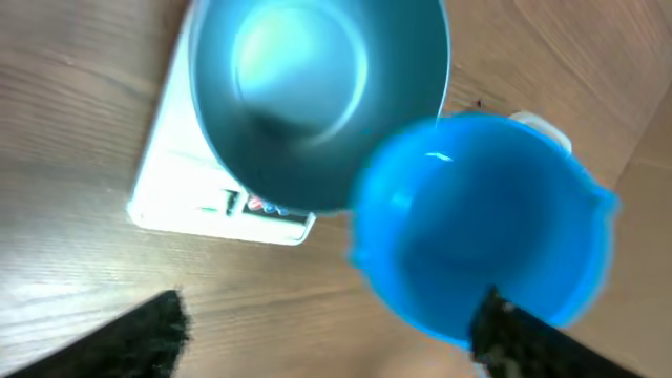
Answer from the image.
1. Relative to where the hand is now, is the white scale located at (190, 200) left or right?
left
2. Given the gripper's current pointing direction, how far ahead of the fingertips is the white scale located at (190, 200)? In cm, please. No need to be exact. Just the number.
16
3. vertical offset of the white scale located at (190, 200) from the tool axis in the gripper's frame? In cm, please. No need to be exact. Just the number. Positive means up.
-5
